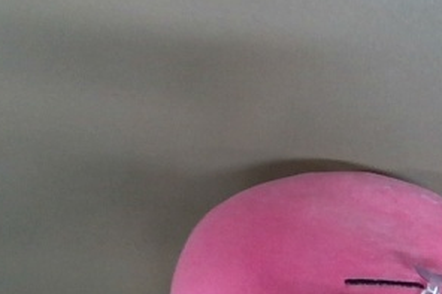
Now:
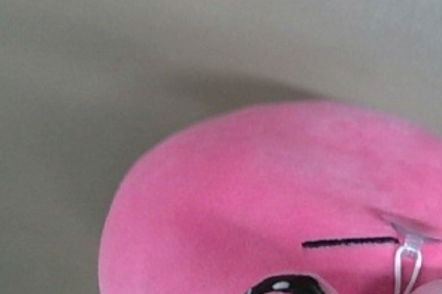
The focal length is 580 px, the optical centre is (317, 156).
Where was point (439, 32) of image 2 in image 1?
out of view
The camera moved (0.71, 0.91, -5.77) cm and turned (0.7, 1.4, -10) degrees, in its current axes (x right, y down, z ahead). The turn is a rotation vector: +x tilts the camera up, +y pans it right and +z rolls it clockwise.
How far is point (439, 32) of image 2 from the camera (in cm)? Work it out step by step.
Match in image 1: out of view, so can't triangulate
Depth by eye ≈ 39.2 cm
